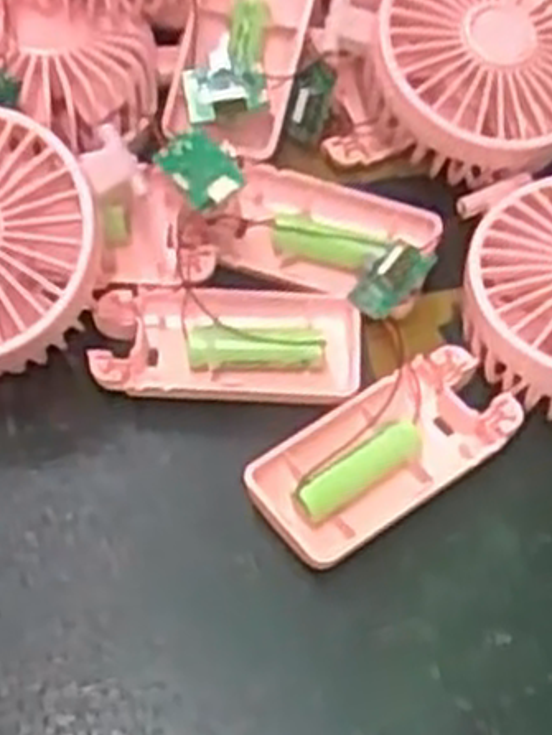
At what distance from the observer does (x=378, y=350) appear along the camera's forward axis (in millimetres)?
465

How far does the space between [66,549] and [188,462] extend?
52mm

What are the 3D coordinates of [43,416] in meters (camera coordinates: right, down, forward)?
(-0.083, 0.018, 0.443)

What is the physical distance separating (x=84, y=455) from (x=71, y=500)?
0.019 m

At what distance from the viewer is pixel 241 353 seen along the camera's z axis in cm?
44.7

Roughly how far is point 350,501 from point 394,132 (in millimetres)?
161

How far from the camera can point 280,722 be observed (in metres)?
0.379

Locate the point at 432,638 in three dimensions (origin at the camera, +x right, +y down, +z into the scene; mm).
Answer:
(51, 88, 395)

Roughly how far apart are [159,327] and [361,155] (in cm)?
11.3

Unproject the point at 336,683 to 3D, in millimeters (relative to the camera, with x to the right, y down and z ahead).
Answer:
(20, 101, 387)

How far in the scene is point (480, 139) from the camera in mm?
465

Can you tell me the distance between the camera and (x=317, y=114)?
1.638 feet

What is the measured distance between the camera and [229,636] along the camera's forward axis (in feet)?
1.297

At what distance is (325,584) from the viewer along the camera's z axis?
40.5cm

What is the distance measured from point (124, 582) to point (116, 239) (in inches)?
5.30

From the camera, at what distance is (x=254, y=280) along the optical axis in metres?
0.468

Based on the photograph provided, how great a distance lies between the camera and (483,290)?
43.2cm
